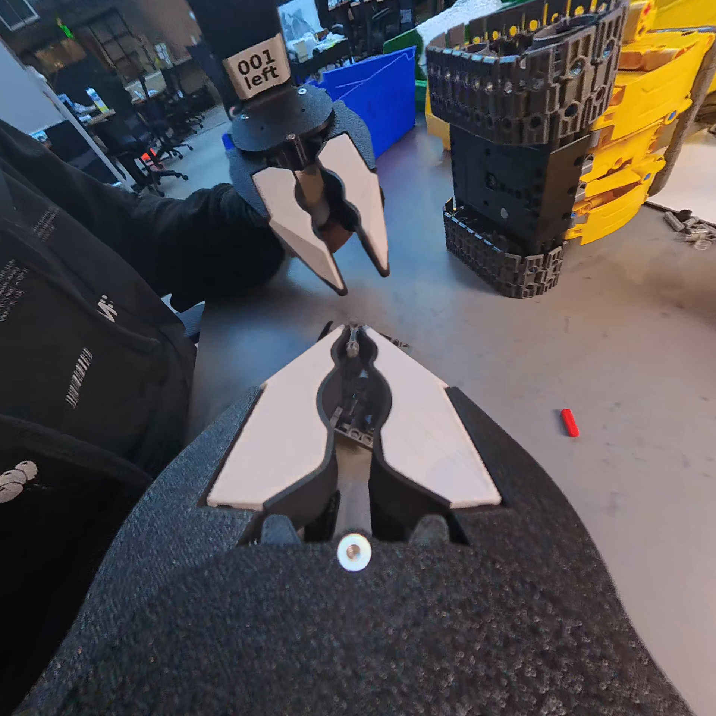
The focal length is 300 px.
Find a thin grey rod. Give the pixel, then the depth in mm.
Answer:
(351,344), 126 mm

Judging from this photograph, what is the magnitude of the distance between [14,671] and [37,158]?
36.6cm

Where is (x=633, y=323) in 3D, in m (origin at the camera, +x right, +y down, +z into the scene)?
(0.182, -0.023, 0.198)

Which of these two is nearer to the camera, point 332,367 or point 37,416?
point 332,367

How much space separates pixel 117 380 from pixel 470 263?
0.302 m

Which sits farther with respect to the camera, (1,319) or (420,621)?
(1,319)

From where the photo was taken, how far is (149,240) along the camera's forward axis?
1.064 feet

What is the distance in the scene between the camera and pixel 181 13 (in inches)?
172.06

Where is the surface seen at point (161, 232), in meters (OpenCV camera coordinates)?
(-0.209, -0.133, 0.320)

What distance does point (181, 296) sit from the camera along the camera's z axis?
14.58 inches

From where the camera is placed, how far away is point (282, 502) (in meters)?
0.064

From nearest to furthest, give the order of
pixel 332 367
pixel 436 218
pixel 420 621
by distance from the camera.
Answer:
pixel 420 621 → pixel 332 367 → pixel 436 218

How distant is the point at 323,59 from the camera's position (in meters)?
2.019

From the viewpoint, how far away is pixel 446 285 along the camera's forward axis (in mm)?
274

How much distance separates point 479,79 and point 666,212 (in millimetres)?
206

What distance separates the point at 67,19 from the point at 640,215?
23.851ft

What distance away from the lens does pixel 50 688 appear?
0.041 metres

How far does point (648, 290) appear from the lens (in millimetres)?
210
